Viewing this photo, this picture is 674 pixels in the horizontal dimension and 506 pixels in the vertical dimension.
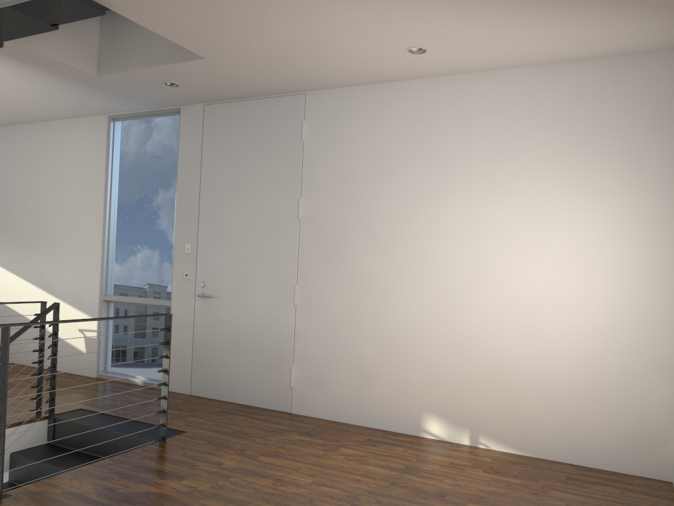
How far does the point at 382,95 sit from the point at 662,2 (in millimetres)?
1653

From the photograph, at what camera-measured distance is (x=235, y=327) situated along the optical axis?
166 inches

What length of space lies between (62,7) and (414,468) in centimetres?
281

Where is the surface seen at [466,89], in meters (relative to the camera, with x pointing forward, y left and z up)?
(3.48, -0.77, 1.06)

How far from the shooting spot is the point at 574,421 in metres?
3.16

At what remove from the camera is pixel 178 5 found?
108 inches

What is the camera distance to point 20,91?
4.30m

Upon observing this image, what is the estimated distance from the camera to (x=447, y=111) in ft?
11.6

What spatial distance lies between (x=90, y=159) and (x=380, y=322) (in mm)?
2958

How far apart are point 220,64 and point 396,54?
3.54 feet

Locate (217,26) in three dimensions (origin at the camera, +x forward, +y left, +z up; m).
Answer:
(2.97, 0.61, 1.23)

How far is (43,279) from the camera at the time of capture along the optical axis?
519 centimetres

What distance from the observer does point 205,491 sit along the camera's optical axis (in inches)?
101

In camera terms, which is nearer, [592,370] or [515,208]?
[592,370]

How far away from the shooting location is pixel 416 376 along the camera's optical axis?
3.58 meters

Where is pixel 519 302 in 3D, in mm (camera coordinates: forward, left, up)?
(3311, -1037, -192)

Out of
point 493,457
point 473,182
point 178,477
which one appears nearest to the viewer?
point 178,477

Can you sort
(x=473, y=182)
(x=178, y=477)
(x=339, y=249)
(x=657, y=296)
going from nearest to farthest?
(x=178, y=477), (x=657, y=296), (x=473, y=182), (x=339, y=249)

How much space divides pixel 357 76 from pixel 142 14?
1.32m

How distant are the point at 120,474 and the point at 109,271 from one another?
2.56 metres

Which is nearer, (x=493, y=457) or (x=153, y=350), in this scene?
(x=493, y=457)

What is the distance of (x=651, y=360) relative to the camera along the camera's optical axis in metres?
3.00

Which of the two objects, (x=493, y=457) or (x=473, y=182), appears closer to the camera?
(x=493, y=457)
